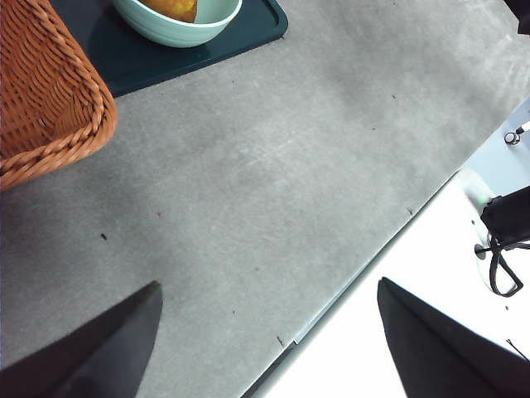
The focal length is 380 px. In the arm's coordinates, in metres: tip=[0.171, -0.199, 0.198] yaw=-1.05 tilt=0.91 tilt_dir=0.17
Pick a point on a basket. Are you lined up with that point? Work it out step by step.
Basket: pixel (60, 115)
Going straight down, the gripper lands at: (171, 347)
Error right in the picture ≈ -0.101 m
Error up in the picture ≈ 0.143 m
Picture right, in the arm's axes = (cos(yaw), sin(yaw)) = (cos(-1.05), sin(-1.05)) = (0.498, -0.867)
Picture up, in the arm's axes = (-sin(yaw), cos(yaw)) = (0.867, 0.498)
Move = error right · picture right + error up · picture up = -0.101 · (0.498, -0.867) + 0.143 · (0.867, 0.498) = (0.074, 0.159) m
Target = tip + move = (0.171, -0.199) + (0.074, 0.159) = (0.245, -0.040) m
Length of the move = √(0.074² + 0.159²) = 0.175 m
Lined up (within 0.02 m)? 0.175 ≥ 0.02, so no
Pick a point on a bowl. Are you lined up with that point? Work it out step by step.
Bowl: pixel (162, 29)
Going straight down, the gripper lands at: (171, 347)
Error right in the picture ≈ -0.046 m
Error up in the picture ≈ 0.236 m
Picture right, in the arm's axes = (cos(yaw), sin(yaw)) = (cos(-1.05), sin(-1.05)) = (0.498, -0.867)
Picture up, in the arm's axes = (-sin(yaw), cos(yaw)) = (0.867, 0.498)
Move = error right · picture right + error up · picture up = -0.046 · (0.498, -0.867) + 0.236 · (0.867, 0.498) = (0.182, 0.157) m
Target = tip + move = (0.171, -0.199) + (0.182, 0.157) = (0.353, -0.042) m
Length of the move = √(0.182² + 0.157²) = 0.240 m
Lined up (within 0.02 m)? 0.240 ≥ 0.02, so no
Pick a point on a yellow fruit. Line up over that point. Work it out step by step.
Yellow fruit: pixel (175, 12)
Going straight down, the gripper lands at: (171, 347)
Error right in the picture ≈ -0.038 m
Error up in the picture ≈ 0.259 m
Picture right, in the arm's axes = (cos(yaw), sin(yaw)) = (cos(-1.05), sin(-1.05)) = (0.498, -0.867)
Picture up, in the arm's axes = (-sin(yaw), cos(yaw)) = (0.867, 0.498)
Move = error right · picture right + error up · picture up = -0.038 · (0.498, -0.867) + 0.259 · (0.867, 0.498) = (0.206, 0.162) m
Target = tip + move = (0.171, -0.199) + (0.206, 0.162) = (0.377, -0.037) m
Length of the move = √(0.206² + 0.162²) = 0.262 m
Already lined up (within 0.02 m)? 0.262 ≥ 0.02, so no
